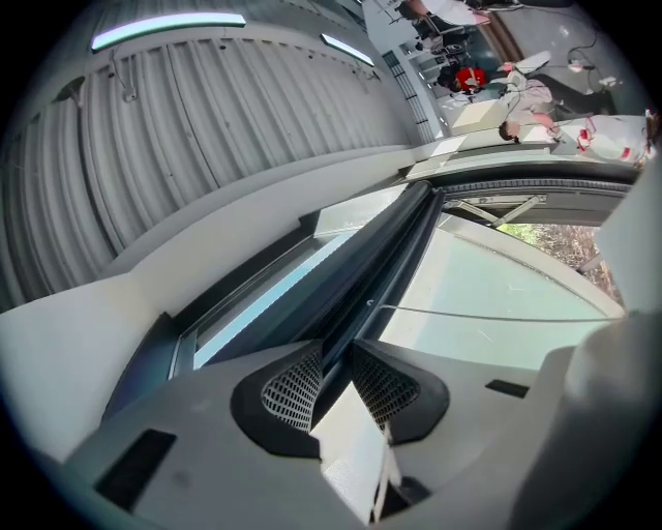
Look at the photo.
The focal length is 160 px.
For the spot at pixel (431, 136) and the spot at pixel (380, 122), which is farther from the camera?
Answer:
The spot at pixel (431, 136)
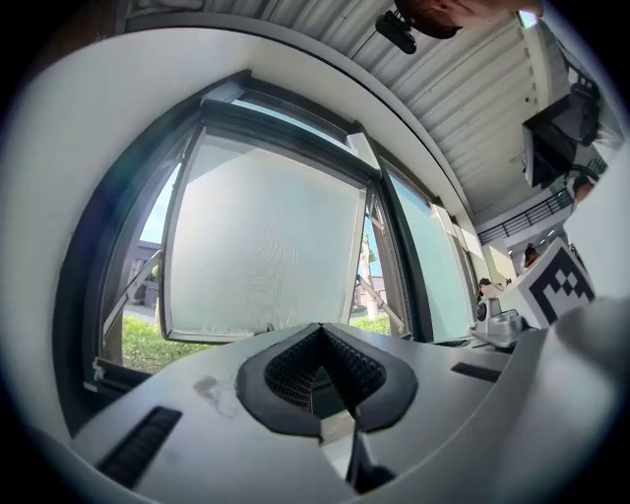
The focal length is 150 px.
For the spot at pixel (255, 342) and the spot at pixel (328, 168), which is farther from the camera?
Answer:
The spot at pixel (328, 168)
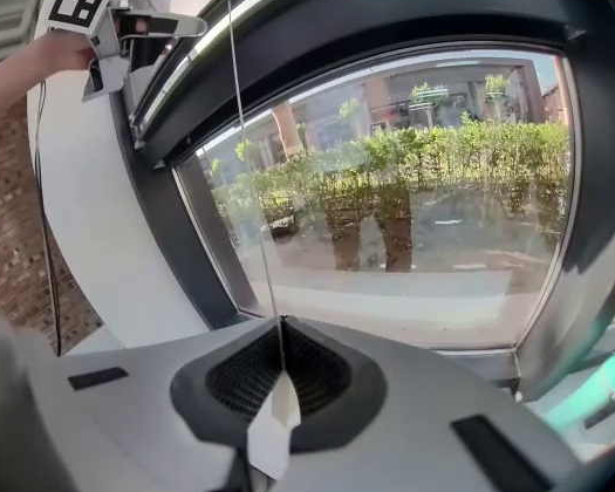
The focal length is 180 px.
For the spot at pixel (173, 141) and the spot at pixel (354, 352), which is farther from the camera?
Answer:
The spot at pixel (173, 141)
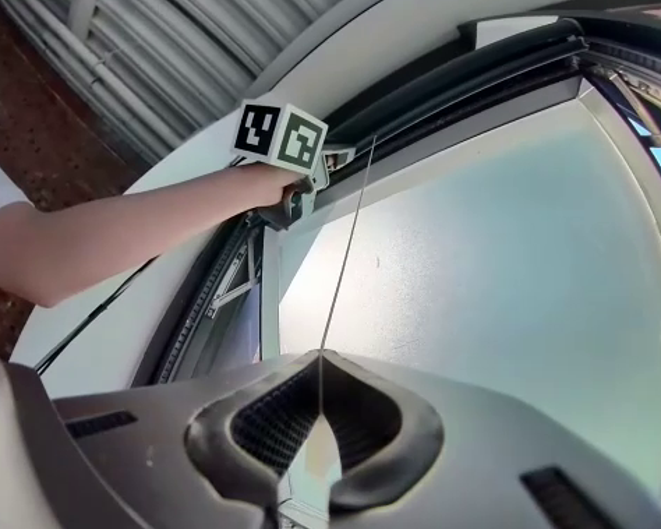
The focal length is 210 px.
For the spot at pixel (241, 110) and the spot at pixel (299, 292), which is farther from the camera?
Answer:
The spot at pixel (299, 292)
